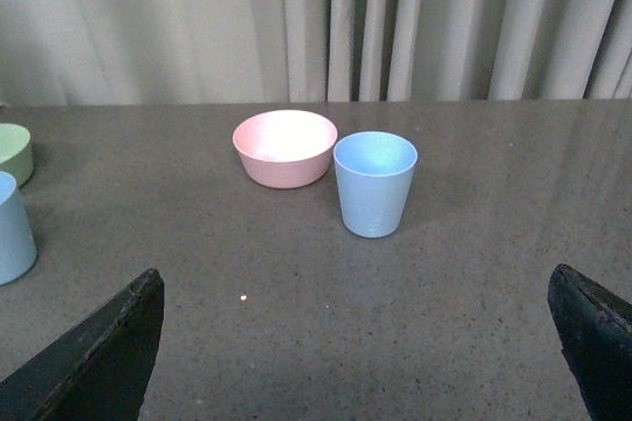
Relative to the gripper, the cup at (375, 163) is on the right.
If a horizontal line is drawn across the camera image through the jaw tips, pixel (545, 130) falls above it.
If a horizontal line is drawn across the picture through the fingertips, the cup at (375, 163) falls above it.
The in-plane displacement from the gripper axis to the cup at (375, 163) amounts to 0.049 m to the right and 0.153 m down.
